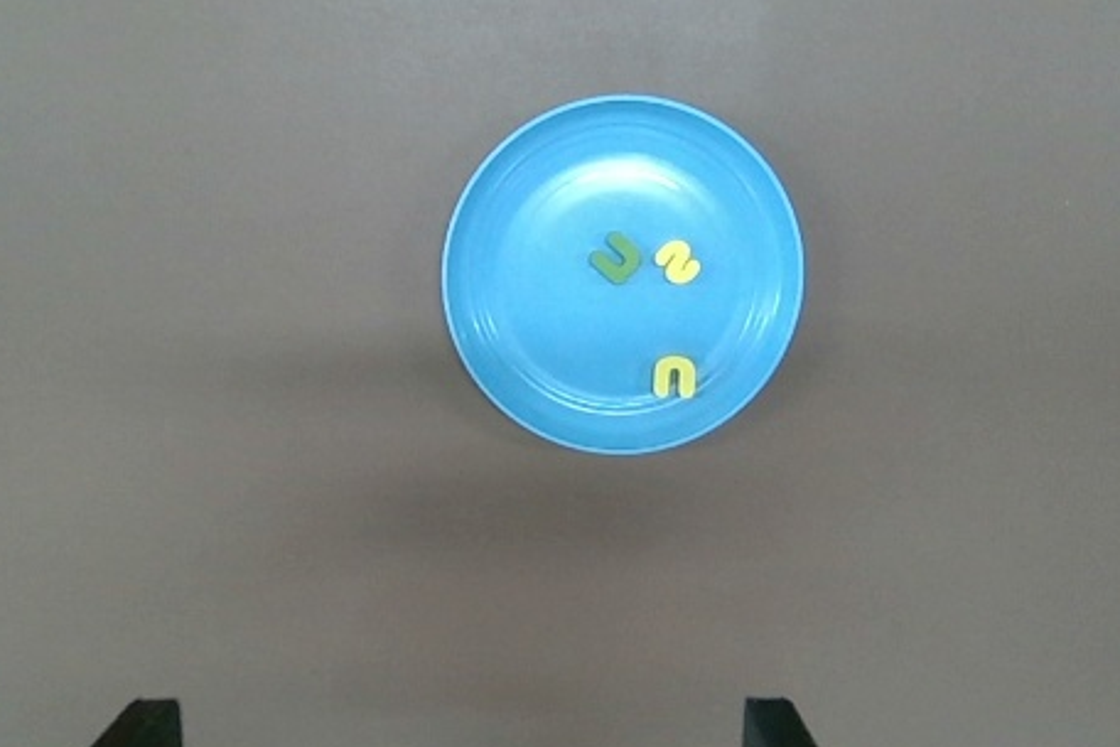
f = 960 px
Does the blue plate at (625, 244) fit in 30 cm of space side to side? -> Yes.
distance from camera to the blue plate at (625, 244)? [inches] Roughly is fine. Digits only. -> 21
